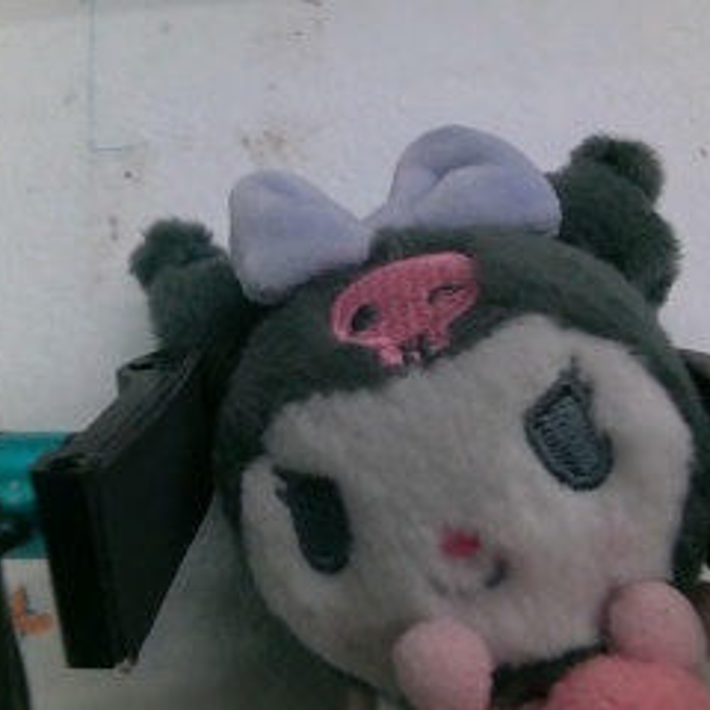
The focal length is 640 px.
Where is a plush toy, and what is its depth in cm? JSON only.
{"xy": [468, 451], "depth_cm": 6.6}
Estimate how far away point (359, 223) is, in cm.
8.7
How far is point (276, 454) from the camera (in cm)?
7.2
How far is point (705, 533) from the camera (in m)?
0.064
